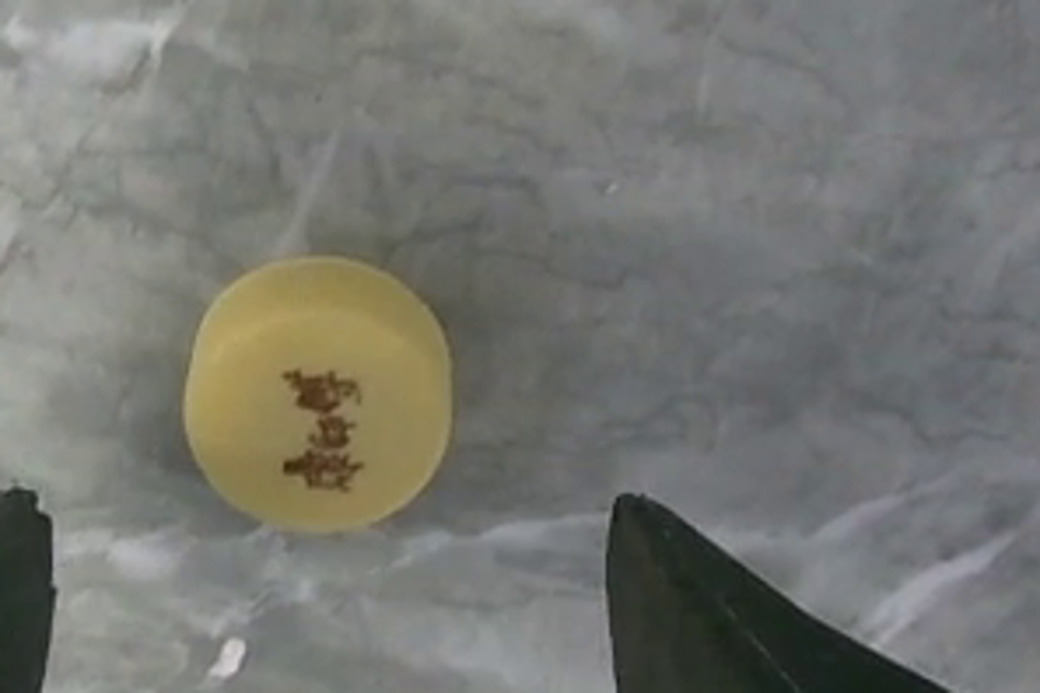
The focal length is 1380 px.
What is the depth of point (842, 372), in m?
0.161
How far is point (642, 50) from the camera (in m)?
0.142
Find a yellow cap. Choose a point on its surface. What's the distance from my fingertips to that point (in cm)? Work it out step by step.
Where the fingertips would meet: pixel (322, 521), depth ≈ 14.9 cm
Yellow cap: pixel (320, 407), depth ≈ 15.0 cm
Ahead = object depth - fingertip depth = 15.0 - 14.9 = 0.1 cm
Right of the fingertips ≈ 0.0 cm
Down from the fingertips ≈ -1.2 cm
Total distance = √(ahead² + right² + down²) = √(0.1² + 0.0² + (-1.2)²) = 1.2 cm
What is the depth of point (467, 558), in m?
0.174
